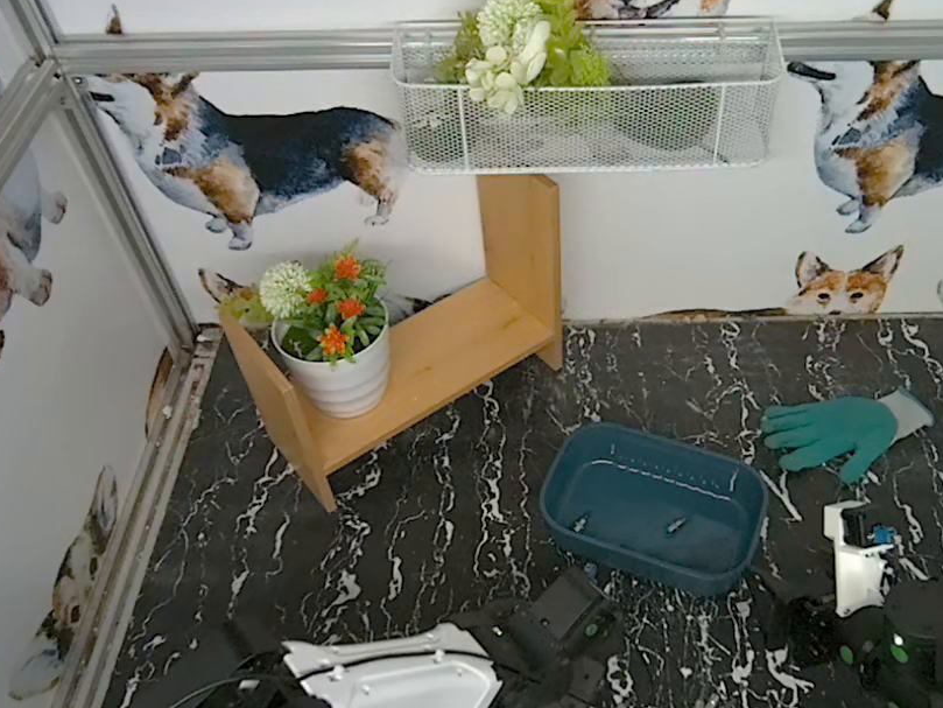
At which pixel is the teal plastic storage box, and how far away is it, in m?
(661, 511), 1.049 m
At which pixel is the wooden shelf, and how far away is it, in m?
(445, 351), 1.138 m
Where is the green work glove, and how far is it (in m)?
(808, 435), 1.098 m
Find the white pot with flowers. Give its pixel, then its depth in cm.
(330, 326), 94.4 cm
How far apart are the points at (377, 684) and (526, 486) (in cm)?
54.5
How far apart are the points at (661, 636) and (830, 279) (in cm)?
58.6
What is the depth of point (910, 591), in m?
0.653
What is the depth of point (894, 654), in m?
0.648
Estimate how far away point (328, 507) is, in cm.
104.7
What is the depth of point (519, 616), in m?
0.720
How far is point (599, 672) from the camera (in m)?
0.811
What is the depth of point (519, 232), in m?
1.033
